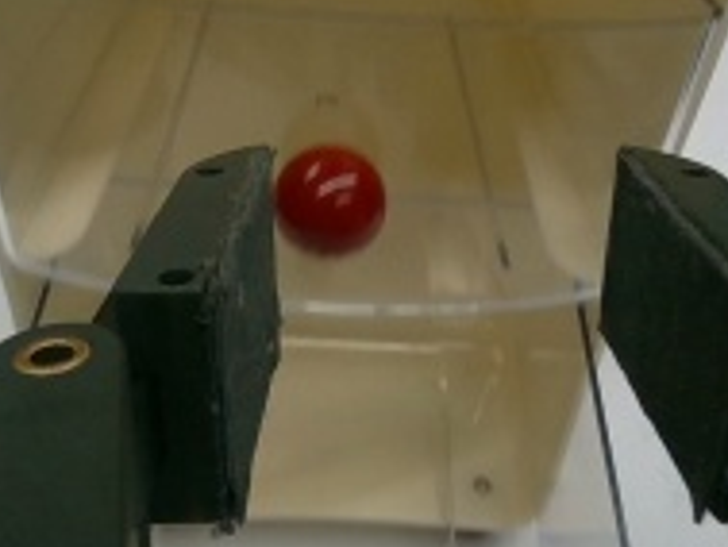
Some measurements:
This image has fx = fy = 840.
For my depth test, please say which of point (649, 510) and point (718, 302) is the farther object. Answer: Point (649, 510)
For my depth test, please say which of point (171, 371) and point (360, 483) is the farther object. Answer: Point (360, 483)
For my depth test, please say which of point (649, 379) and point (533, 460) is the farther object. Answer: Point (533, 460)
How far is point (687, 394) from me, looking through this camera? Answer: 9.0cm
